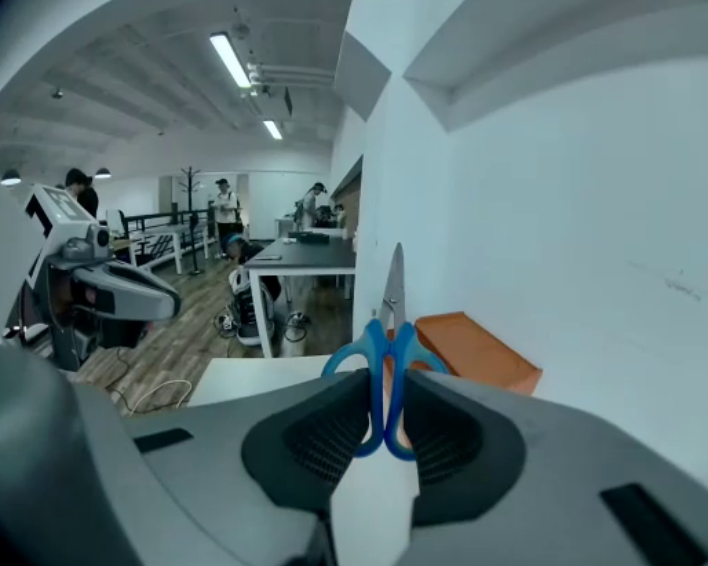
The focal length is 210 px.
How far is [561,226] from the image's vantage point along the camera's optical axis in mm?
232

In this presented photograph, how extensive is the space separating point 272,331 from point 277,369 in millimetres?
1597

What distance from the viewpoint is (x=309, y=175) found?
15.587 ft

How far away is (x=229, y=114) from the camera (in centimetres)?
384.6

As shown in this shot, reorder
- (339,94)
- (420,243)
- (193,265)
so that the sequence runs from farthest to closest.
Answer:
(193,265)
(339,94)
(420,243)

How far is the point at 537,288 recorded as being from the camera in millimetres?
289

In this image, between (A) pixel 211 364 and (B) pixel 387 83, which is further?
(B) pixel 387 83

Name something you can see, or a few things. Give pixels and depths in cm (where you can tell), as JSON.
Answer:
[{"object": "scissors", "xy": [384, 373]}, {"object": "box", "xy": [480, 350], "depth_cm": 35.8}]

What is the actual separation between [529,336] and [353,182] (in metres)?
2.550

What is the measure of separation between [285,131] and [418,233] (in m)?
5.422

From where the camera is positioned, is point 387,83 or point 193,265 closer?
point 387,83

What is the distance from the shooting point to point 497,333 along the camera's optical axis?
38.7 centimetres

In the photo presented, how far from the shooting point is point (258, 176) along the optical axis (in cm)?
463.4

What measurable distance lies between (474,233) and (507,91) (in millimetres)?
351

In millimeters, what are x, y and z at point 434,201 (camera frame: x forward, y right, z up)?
(593, 251, 258)

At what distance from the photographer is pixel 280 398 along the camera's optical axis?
72 millimetres

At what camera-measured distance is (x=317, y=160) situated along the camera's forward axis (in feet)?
15.167

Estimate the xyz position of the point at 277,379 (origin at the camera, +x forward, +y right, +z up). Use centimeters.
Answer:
(39.5, -15.5, -19.2)
